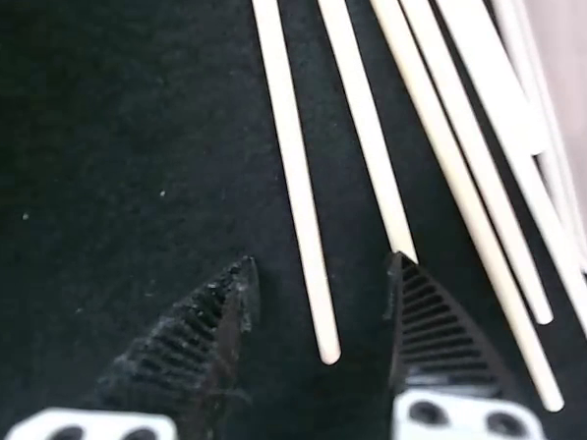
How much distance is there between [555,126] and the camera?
4.90 inches

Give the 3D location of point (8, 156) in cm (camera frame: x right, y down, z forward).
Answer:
(-6.8, -1.5, 10.7)

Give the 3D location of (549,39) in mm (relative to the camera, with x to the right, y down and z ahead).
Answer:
(67, -47, 117)

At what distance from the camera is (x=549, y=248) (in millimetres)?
137

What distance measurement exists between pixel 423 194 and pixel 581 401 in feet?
0.312

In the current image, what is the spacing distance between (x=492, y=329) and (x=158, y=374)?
0.335ft

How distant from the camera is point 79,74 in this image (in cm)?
10.6

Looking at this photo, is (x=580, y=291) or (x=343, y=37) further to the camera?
(x=580, y=291)

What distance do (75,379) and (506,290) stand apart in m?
0.126

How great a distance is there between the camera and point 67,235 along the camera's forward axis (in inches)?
4.45

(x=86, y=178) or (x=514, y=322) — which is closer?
(x=86, y=178)

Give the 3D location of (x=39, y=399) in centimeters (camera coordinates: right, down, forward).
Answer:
(-6.8, 4.8, 12.0)

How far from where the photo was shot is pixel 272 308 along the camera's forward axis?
12.6 cm

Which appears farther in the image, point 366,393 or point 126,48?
point 366,393

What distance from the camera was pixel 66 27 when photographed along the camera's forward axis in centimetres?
10.4

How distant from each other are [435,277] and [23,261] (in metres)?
0.112

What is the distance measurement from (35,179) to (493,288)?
131 millimetres

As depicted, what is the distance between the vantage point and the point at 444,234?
13.1 cm

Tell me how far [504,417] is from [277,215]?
0.070 metres

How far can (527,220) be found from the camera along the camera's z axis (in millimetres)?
135

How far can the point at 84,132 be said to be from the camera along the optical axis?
0.357 ft
